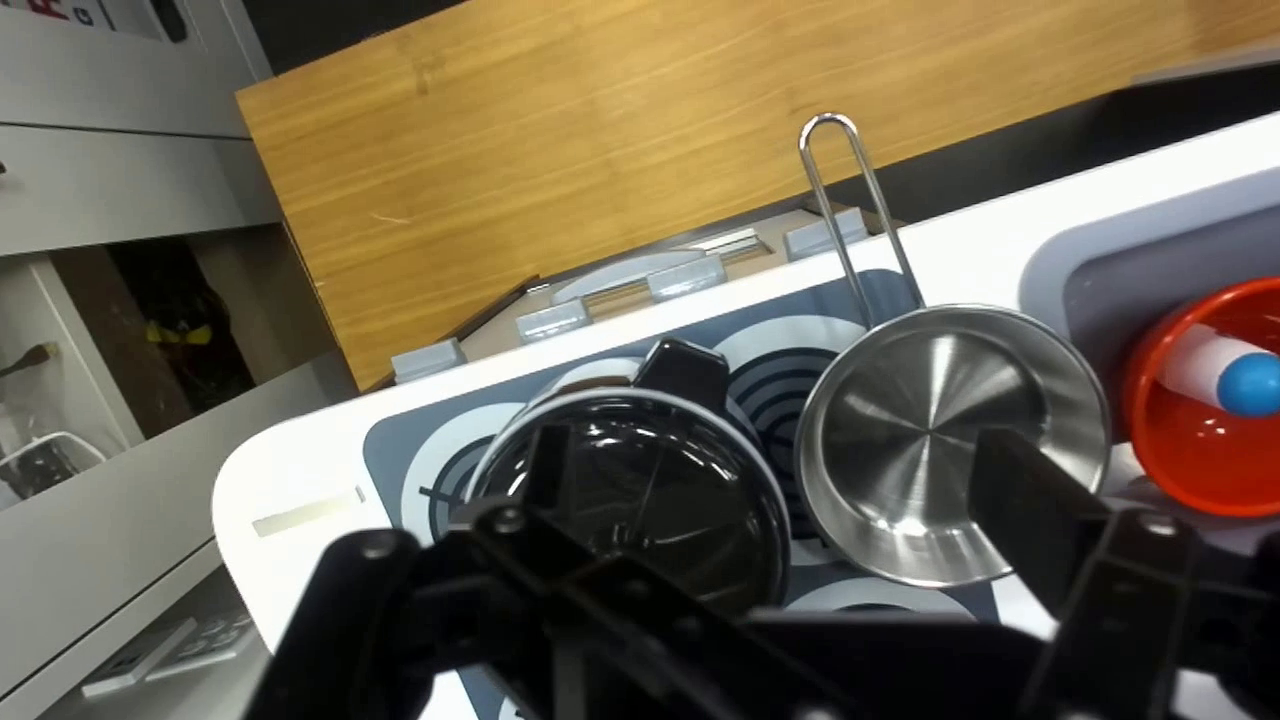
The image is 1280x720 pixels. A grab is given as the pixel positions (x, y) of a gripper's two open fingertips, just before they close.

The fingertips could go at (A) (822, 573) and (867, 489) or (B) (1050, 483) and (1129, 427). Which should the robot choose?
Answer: A

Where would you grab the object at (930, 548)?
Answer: [[997, 380], [1075, 317]]

